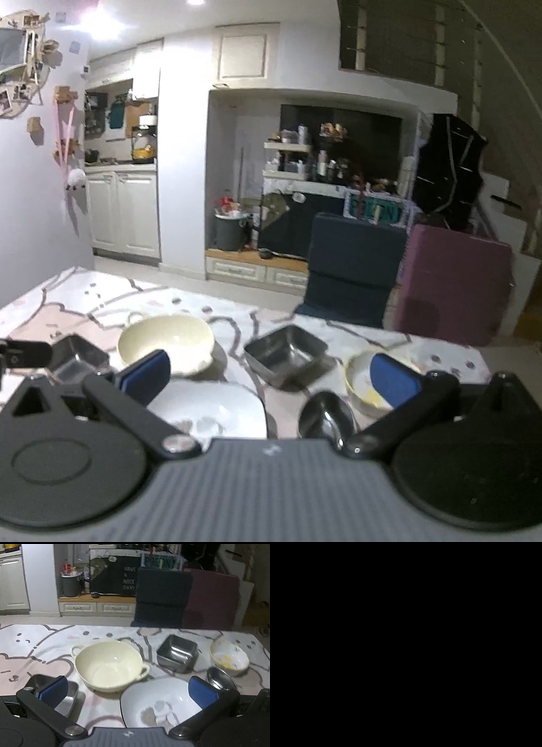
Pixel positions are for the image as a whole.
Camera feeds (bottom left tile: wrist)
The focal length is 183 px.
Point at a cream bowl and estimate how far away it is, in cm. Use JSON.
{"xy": [109, 667], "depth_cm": 52.9}
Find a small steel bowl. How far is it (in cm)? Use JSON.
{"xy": [220, 679], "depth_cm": 46.7}
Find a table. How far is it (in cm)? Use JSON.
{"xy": [6, 652], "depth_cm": 54.0}
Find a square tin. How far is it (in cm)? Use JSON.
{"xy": [177, 652], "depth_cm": 60.4}
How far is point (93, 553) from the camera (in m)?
1.98
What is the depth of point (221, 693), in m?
0.09
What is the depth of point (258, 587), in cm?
247.2
